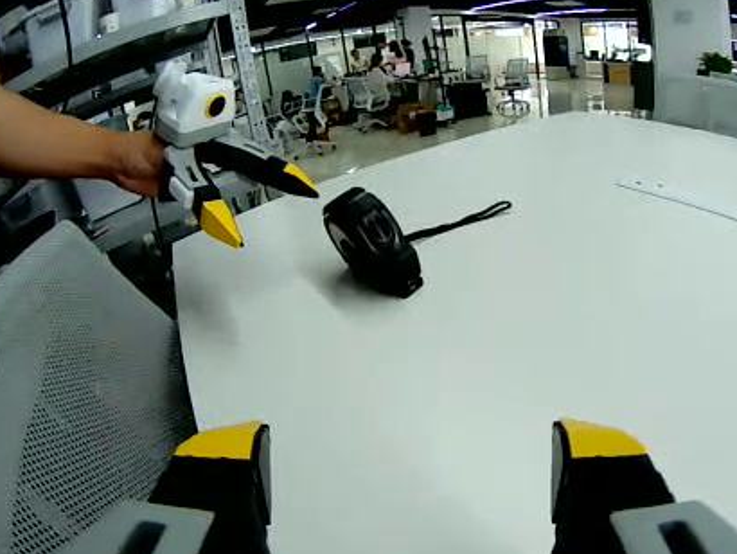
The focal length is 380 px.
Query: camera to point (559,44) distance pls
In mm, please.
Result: roughly 4481 mm
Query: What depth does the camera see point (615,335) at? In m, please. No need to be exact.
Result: roughly 0.23 m
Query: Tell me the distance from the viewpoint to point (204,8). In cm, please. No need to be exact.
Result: roughly 79 cm
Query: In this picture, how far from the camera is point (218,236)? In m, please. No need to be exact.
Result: roughly 0.34 m
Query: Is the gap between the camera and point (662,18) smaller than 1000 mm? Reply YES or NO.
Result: NO
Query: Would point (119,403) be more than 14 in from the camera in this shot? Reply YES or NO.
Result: NO
